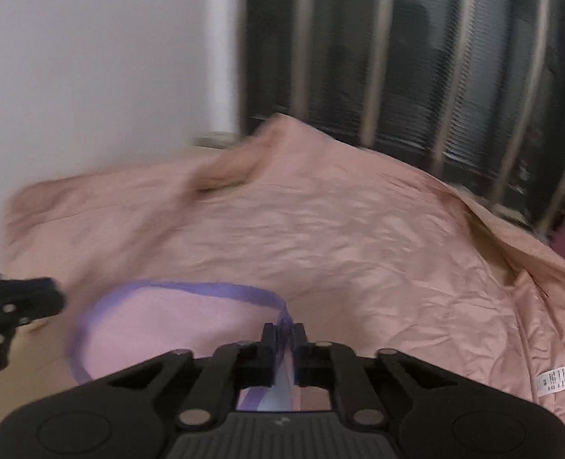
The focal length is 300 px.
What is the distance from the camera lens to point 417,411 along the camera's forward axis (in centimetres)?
5.0

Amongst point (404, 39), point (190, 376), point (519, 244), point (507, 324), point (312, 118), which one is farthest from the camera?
point (312, 118)

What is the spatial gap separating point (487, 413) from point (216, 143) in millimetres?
768

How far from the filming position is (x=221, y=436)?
0.05 metres

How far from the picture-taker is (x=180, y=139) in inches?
24.32

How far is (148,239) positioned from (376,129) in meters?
0.45

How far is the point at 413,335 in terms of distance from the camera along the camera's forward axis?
0.891ft

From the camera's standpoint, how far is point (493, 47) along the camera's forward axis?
1.127ft

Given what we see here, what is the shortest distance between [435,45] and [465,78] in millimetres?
79

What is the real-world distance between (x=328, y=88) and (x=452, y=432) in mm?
595

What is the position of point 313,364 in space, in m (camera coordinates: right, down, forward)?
(0.010, 0.043, 0.089)

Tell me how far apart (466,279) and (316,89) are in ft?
1.45

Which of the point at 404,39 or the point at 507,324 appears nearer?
the point at 507,324

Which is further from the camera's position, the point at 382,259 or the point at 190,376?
the point at 382,259

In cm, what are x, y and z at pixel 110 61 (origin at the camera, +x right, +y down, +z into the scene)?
(-29.8, -30.4, 39.4)

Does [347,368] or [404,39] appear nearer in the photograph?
[347,368]

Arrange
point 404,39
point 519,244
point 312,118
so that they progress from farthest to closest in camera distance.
point 312,118 → point 404,39 → point 519,244

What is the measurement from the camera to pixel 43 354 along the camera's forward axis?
0.23m

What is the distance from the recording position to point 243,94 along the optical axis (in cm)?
65.2

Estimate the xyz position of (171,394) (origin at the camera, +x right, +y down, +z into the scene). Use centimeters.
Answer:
(-2.9, 4.1, 6.3)

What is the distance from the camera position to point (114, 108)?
442mm

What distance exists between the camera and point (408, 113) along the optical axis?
1.631 ft

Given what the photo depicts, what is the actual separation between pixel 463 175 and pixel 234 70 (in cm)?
56.4
